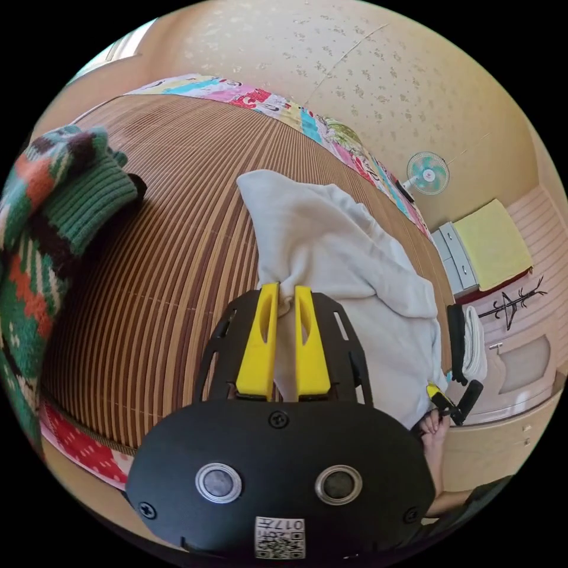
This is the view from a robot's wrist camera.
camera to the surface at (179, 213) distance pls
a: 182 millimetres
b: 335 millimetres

a

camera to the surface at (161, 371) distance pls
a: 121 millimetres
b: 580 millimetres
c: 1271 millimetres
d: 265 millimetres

a

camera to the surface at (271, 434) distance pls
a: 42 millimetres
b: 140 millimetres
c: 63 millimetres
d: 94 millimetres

a

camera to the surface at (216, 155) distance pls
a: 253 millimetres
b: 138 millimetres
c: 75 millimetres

a

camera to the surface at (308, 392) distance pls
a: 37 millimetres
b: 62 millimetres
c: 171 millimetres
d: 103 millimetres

b

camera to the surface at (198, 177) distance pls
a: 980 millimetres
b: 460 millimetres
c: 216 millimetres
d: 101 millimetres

c

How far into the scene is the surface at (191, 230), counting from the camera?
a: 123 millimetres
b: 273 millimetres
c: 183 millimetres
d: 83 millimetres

c

